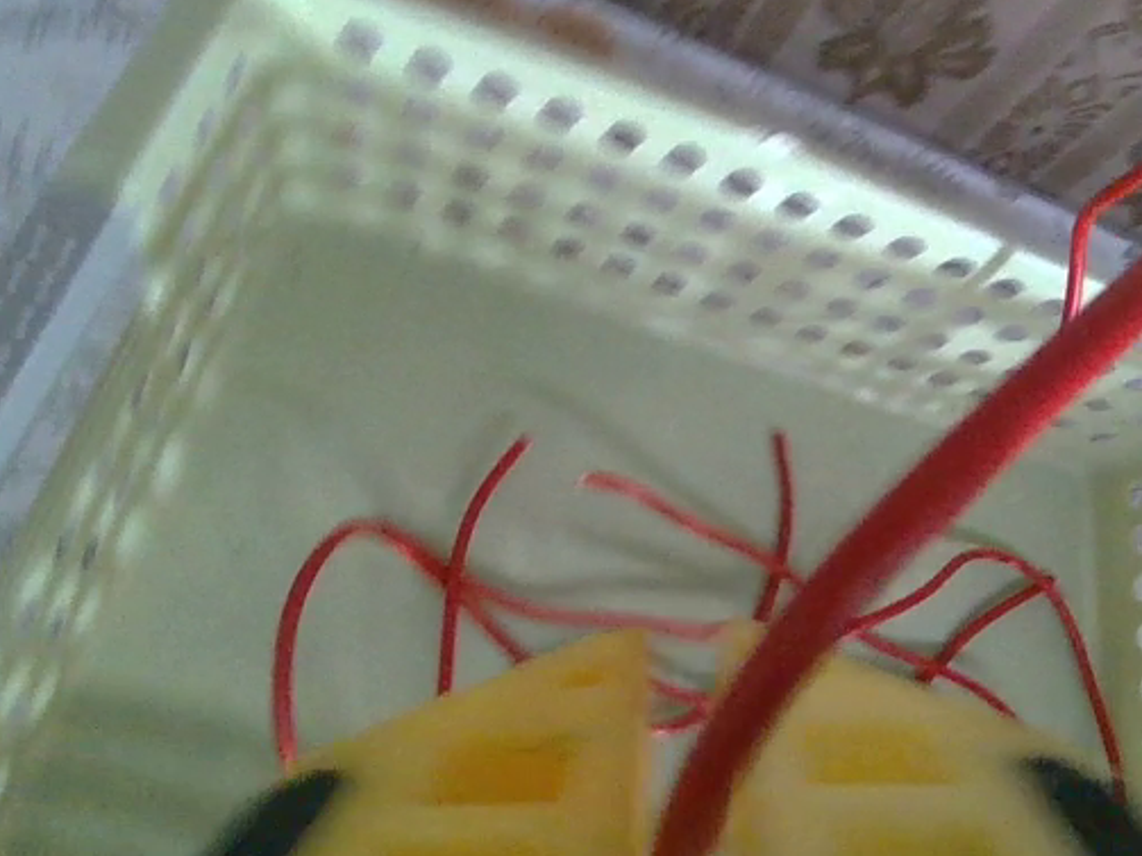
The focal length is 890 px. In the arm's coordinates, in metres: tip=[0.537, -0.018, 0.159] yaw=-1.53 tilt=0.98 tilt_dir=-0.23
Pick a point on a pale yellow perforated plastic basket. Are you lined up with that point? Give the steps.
Pale yellow perforated plastic basket: at (425, 241)
Going straight down, the gripper lands at: (479, 738)
Gap right in the image: about -0.026 m
Gap up in the image: about 0.122 m
Image right, in the arm's axes = (cos(yaw), sin(yaw)) = (cos(-1.53), sin(-1.53)) = (0.041, -0.999)
Image up, in the arm's axes = (-sin(yaw), cos(yaw)) = (0.999, 0.041)
Move = gap right * image right + gap up * image up = -0.026 * (0.041, -0.999) + 0.122 * (0.999, 0.041) = (0.121, 0.031) m
New position = tip + move = (0.537, -0.018) + (0.121, 0.031) = (0.658, 0.013) m
Length of the move = sqrt(0.121^2 + 0.031^2) = 0.125 m
Lined up (within 0.02 m)? 0.125 >= 0.02, so no
